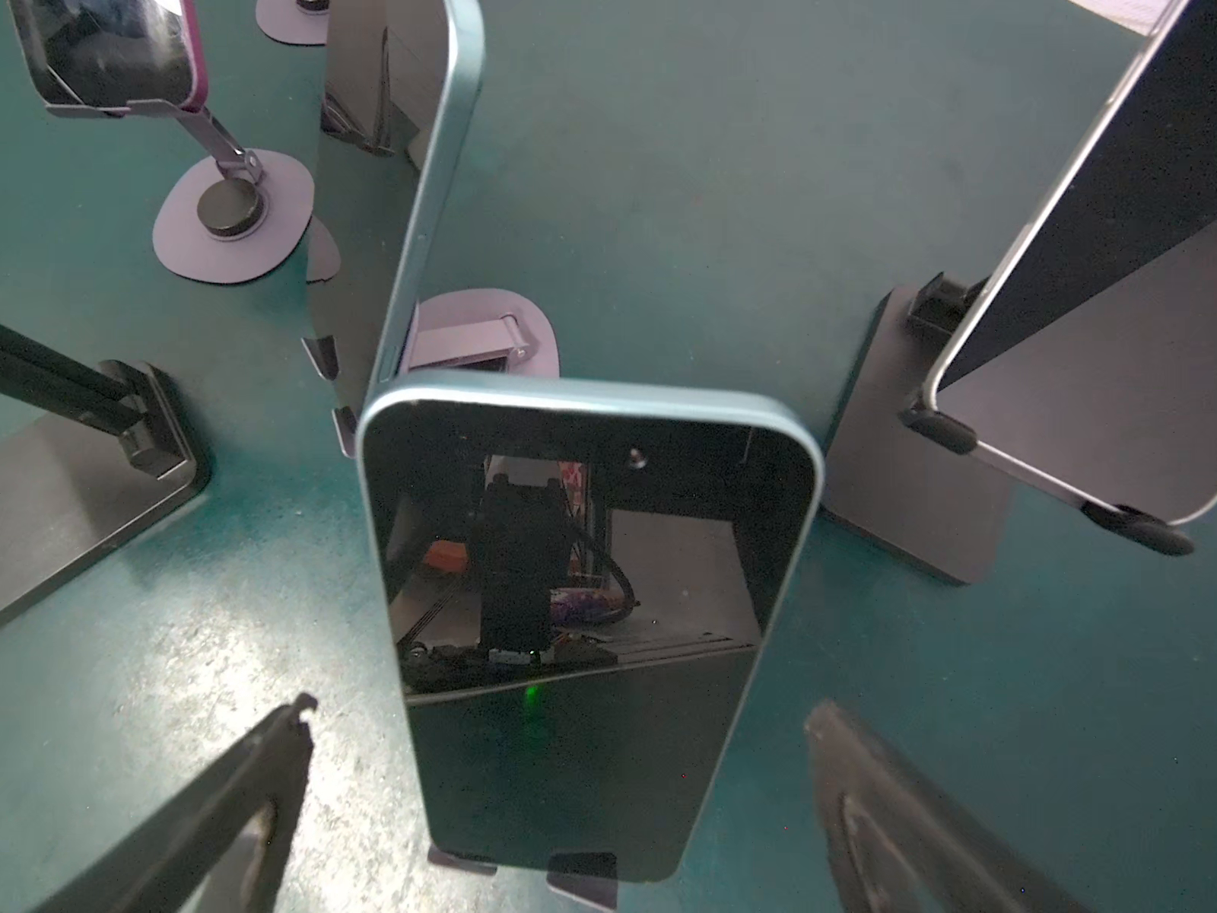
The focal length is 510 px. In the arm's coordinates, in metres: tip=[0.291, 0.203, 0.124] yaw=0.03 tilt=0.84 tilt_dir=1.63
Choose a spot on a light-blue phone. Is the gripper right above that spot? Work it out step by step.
Light-blue phone: pixel (584, 602)
Where the gripper would land: (556, 722)
Gap right in the image ~ 0.007 m
Gap up in the image ~ 0.021 m
Image right, in the arm's axes = (cos(yaw), sin(yaw)) = (cos(0.03), sin(0.03)) = (1.000, 0.030)
Image up, in the arm's axes = (-sin(yaw), cos(yaw)) = (-0.030, 1.000)
Move = gap right * image right + gap up * image up = 0.007 * (1.000, 0.030) + 0.021 * (-0.030, 1.000) = (0.006, 0.021) m
Goal = tip + move = (0.291, 0.203) + (0.006, 0.021) = (0.297, 0.224) m
Length of the move = sqrt(0.006**2 + 0.021**2) = 0.022 m
Lined up (within 0.02 m)? 0.022 >= 0.02, so no
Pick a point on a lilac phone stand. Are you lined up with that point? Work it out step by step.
Lilac phone stand: pixel (580, 876)
Where the gripper would land: (556, 722)
Gap right in the image ~ 0.006 m
Gap up in the image ~ -0.043 m
Image right, in the arm's axes = (cos(yaw), sin(yaw)) = (cos(0.03), sin(0.03)) = (1.000, 0.030)
Image up, in the arm's axes = (-sin(yaw), cos(yaw)) = (-0.030, 1.000)
Move = gap right * image right + gap up * image up = 0.006 * (1.000, 0.030) + (-0.043) * (-0.030, 1.000) = (0.007, -0.043) m
Goal = tip + move = (0.291, 0.203) + (0.007, -0.043) = (0.298, 0.160) m
Length of the move = sqrt(0.007**2 + (-0.043)**2) = 0.044 m
Lined up (within 0.02 m)? 0.044 >= 0.02, so no
